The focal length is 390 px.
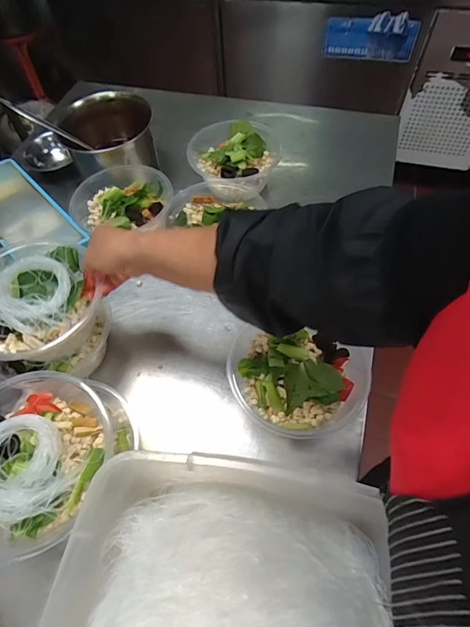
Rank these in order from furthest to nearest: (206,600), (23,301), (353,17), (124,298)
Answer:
(353,17)
(124,298)
(23,301)
(206,600)

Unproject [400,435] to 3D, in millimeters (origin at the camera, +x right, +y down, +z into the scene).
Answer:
(115, 85, 268)

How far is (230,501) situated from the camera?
14.91 inches

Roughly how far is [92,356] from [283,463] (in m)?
0.291

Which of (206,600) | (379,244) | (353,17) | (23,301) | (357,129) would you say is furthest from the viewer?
(353,17)

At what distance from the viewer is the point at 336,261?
0.278m

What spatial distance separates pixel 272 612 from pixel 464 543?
0.165 meters

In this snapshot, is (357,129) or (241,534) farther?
(357,129)

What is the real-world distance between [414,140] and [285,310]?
153.7 centimetres

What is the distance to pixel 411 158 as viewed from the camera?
1614mm

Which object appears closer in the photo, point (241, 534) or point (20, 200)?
point (241, 534)

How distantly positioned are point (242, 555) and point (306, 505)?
10.9 centimetres

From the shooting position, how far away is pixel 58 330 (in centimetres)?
43.8

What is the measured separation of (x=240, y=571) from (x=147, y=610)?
7.8 cm

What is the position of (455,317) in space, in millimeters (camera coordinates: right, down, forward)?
(126, 2, 222)

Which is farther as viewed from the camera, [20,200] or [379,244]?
[20,200]

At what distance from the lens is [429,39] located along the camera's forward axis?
1.280 meters

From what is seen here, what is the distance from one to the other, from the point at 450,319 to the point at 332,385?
0.248 meters

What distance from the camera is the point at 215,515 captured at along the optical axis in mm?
367

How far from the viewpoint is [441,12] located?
1.233m

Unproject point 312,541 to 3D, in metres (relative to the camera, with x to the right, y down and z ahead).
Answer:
(0.072, 0.214, 0.363)

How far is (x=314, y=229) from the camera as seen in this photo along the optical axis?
307 mm

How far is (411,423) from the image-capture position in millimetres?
259
